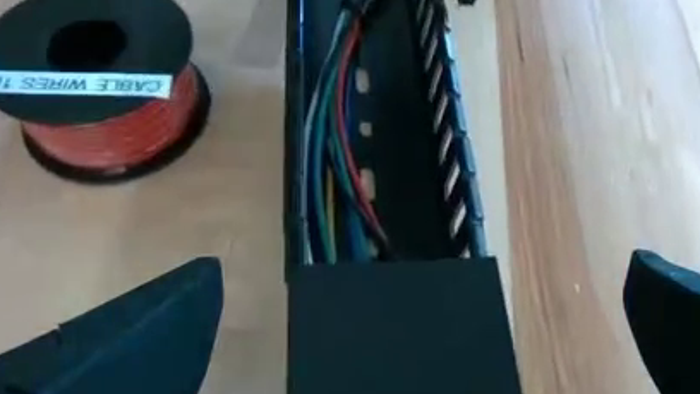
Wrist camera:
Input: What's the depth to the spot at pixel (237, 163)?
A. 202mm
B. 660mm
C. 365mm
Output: A.
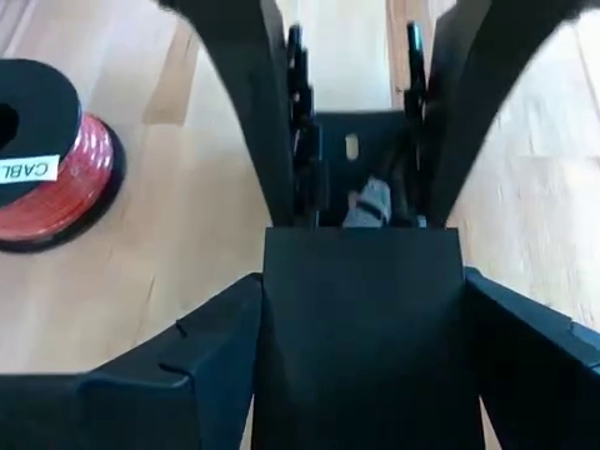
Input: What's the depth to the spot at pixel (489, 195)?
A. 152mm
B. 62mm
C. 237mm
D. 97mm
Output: A.
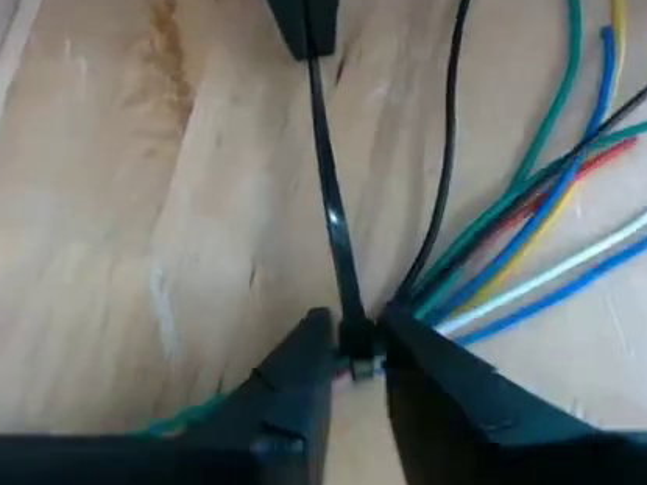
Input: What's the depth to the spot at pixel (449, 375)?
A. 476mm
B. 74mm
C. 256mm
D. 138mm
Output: B.
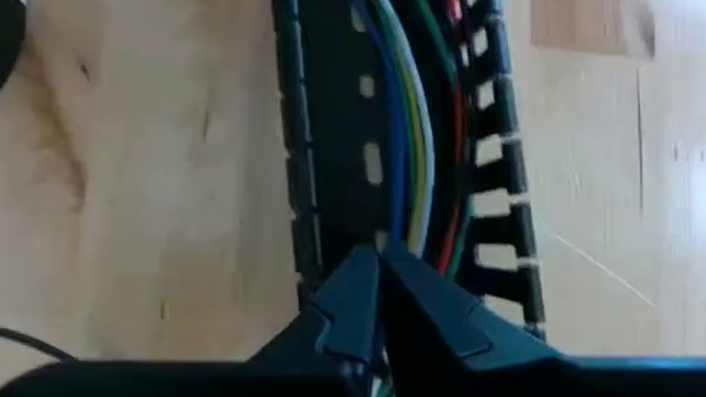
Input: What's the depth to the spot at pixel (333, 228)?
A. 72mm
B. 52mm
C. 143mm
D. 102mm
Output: C.
